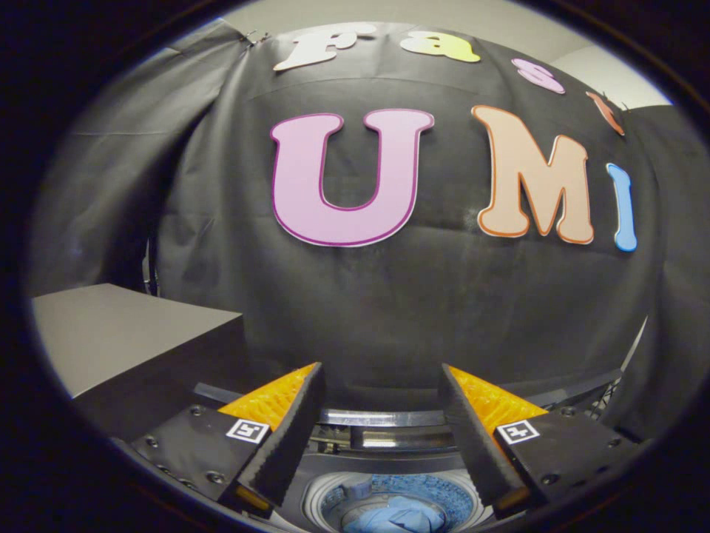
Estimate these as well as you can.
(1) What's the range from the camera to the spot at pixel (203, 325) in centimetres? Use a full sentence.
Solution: The spot at pixel (203, 325) sits 19.4cm from the camera.
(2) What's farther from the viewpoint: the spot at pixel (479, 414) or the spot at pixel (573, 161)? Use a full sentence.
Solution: Of the spot at pixel (479, 414) and the spot at pixel (573, 161), the one sitting further away is the spot at pixel (573, 161).
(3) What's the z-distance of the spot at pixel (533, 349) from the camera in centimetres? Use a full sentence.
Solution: The distance between the lens and the spot at pixel (533, 349) is 37.1cm.
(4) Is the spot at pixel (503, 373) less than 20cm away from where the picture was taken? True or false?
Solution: false
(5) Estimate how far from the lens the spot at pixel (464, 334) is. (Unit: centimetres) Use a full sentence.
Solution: The range from the camera to the spot at pixel (464, 334) is 38.8cm.
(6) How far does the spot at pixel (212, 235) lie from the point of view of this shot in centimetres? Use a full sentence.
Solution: From the lens, the spot at pixel (212, 235) is about 45.9cm away.
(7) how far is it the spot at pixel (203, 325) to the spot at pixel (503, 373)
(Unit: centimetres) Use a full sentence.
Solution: The spot at pixel (203, 325) and the spot at pixel (503, 373) sit about 52.4cm from each other.
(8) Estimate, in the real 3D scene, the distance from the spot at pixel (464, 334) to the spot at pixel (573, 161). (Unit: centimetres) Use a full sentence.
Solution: The straight-line distance between the spot at pixel (464, 334) and the spot at pixel (573, 161) is 49.4cm.
